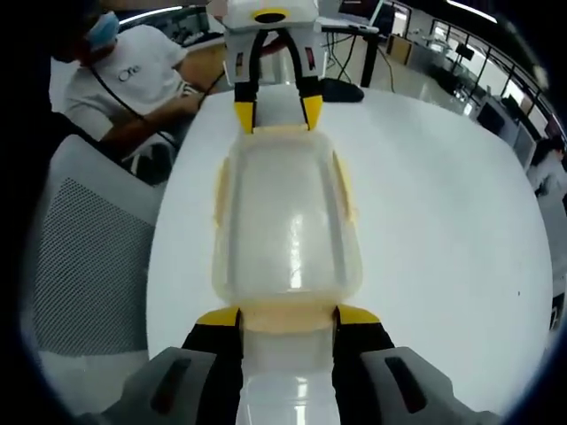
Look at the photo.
<question>Given the point at column 376, row 84 and the point at column 418, row 131, return the one closer to the camera.</question>
<answer>the point at column 418, row 131</answer>
<question>The point at column 193, row 87: less than 10 inches from camera? True or false?</question>
<answer>false</answer>
<question>What's the distance to the point at column 366, row 74 from the camera position? Say it as you would aloud.</question>
<answer>nineteen inches</answer>
<question>is the point at column 412, row 153 more distant from the lens than the point at column 392, row 331
True or false?</question>
<answer>true</answer>
<question>Please determine how far apart the point at column 412, row 153 and the point at column 193, row 87 are. Say it as you would aloud.</question>
<answer>twenty-nine inches</answer>
